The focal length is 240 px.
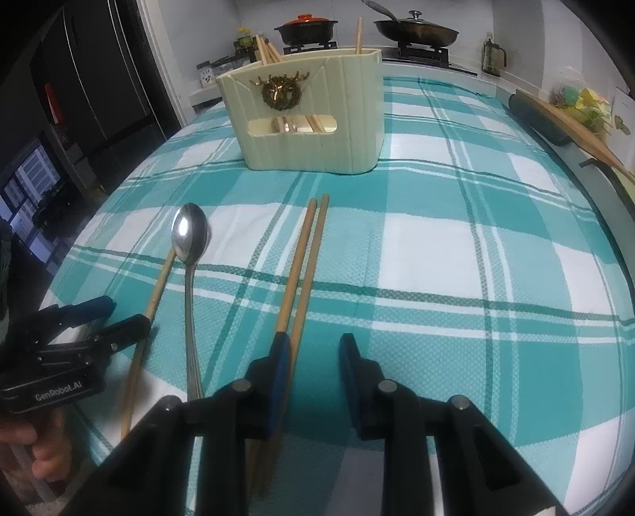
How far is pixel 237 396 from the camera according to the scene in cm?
7.3

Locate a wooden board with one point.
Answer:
(572, 123)

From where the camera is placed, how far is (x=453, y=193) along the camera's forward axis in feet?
0.655

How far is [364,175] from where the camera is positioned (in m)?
0.230

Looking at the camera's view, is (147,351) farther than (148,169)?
No

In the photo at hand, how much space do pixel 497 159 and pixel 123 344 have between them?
0.439 meters

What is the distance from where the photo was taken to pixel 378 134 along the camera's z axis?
0.743 feet

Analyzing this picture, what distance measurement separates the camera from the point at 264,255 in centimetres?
18.5

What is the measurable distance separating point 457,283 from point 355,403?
4.56 inches

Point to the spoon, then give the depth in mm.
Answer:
(189, 237), 193 mm

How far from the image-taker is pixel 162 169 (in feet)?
1.140

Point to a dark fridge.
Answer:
(99, 79)

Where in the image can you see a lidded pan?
(415,26)

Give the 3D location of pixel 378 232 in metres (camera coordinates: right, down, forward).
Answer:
(0.051, -0.033, 0.184)

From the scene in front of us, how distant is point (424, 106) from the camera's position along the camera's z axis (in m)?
0.357

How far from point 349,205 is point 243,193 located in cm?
11.5

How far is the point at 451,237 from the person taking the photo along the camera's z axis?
17.0cm

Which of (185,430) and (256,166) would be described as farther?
(256,166)

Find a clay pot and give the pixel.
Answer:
[305, 28]

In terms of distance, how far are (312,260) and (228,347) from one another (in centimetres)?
8.5

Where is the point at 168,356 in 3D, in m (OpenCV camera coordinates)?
(-0.104, 0.059, 0.146)

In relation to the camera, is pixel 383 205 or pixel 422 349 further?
pixel 383 205
